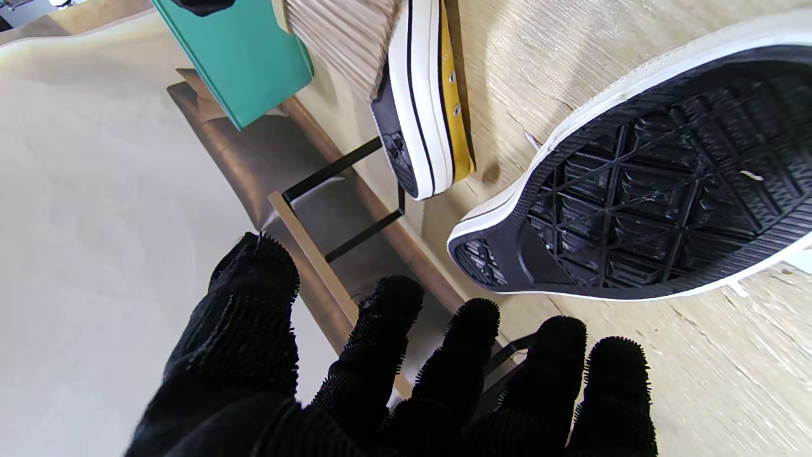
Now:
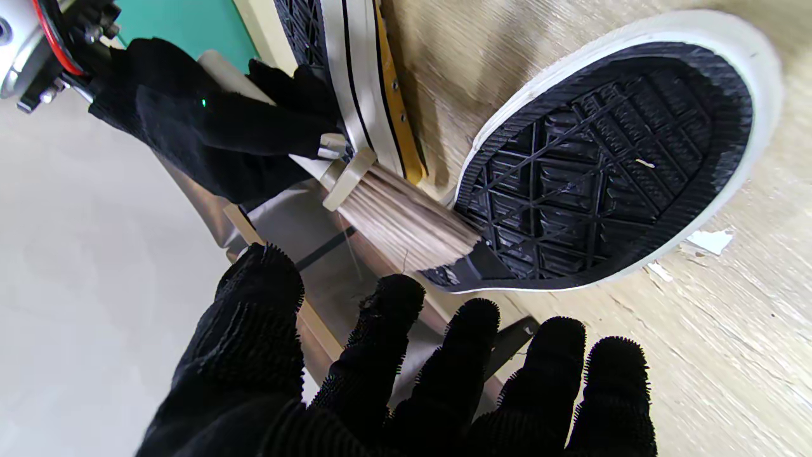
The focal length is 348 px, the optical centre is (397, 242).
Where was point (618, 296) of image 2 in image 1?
[680, 308]
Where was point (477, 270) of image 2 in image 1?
[530, 272]
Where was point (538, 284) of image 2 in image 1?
[600, 292]
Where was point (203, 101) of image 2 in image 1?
moved
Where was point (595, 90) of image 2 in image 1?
[702, 94]
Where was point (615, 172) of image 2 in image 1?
[714, 183]
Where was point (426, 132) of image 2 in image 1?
[480, 126]
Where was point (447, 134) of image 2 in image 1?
[503, 129]
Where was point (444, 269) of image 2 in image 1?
[491, 268]
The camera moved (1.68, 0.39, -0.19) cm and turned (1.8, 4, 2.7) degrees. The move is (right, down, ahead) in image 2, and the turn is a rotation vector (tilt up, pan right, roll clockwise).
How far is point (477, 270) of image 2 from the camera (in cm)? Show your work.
In image 1: (530, 272)
Lens distortion: small
With the camera's turn undone = (530, 272) rotated by (-1.8, -4, -2.7) degrees = (505, 277)
Disparity in x = 505 - 477 = 28 px
Pixels from centre = 505 - 397 = 108 px
Depth = (focal length * move right - pixels from centre * move ahead) / disparity = (348 * 1.68 - 108 * (-0.19)) / 28 = (584.64 - (-20.52)) / 28 = 605.16 / 28 = 21.6 cm
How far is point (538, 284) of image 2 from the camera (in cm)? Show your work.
In image 1: (600, 292)
Lens distortion: small
With the camera's turn undone = (600, 292) rotated by (-1.8, -4, -2.7) degrees = (572, 292)
Disparity in x = 572 - 538 = 34 px
Pixels from centre = 572 - 397 = 175 px
Depth = (focal length * move right - pixels from centre * move ahead) / disparity = (348 * 1.68 - 175 * (-0.19)) / 34 = (584.64 - (-33.25)) / 34 = 617.89 / 34 = 18.2 cm
